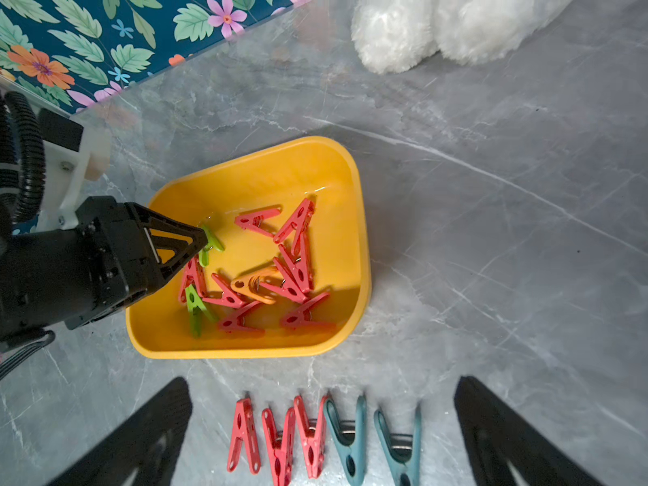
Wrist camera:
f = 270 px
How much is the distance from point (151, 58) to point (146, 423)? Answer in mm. Approximately 574 millimeters.
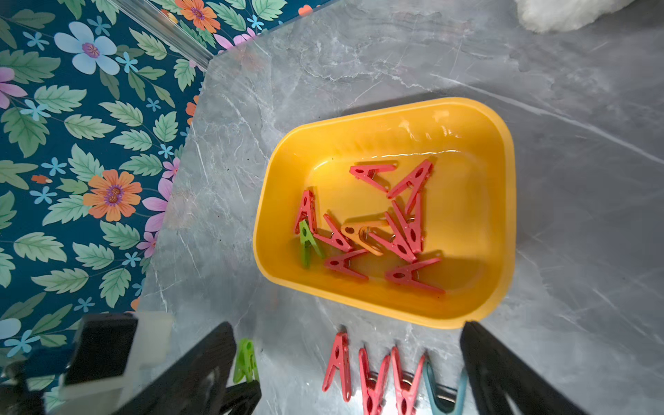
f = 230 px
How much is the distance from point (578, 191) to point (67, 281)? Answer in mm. Approximately 801 millimeters.
